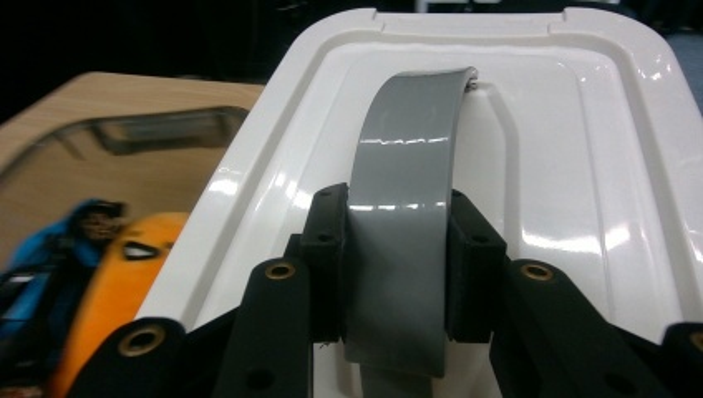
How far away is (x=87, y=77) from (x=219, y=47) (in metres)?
1.005

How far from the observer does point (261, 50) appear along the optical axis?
163.2cm

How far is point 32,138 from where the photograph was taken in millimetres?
479

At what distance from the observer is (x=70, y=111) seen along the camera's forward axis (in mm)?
517

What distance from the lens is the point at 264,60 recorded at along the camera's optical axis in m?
1.669

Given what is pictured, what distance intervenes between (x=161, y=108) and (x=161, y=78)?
0.092 metres

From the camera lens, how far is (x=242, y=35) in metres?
1.541

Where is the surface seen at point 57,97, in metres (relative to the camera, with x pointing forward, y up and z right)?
(0.553, 0.157, -0.455)

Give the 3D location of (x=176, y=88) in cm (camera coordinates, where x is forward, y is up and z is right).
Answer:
(52.9, 16.2, -25.7)

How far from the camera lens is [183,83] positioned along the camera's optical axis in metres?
0.537

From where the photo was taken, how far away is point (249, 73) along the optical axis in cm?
164.4

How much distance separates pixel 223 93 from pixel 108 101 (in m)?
0.178

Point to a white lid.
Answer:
(581, 166)

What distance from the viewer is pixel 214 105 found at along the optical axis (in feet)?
1.597

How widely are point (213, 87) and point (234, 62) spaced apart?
117.8 centimetres
